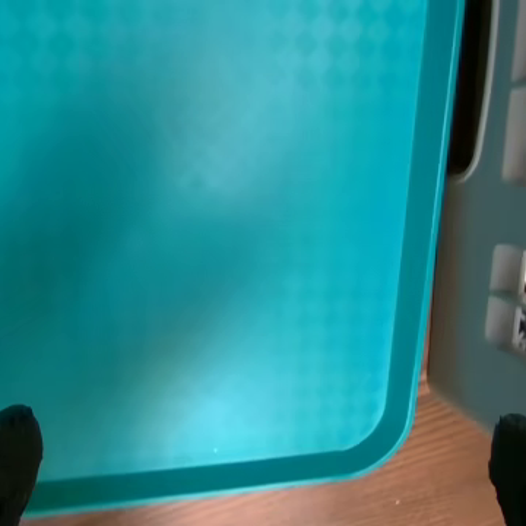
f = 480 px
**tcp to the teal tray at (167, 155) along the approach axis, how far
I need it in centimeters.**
20

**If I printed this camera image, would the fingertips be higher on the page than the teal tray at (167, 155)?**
no

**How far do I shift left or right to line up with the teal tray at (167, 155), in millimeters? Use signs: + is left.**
58

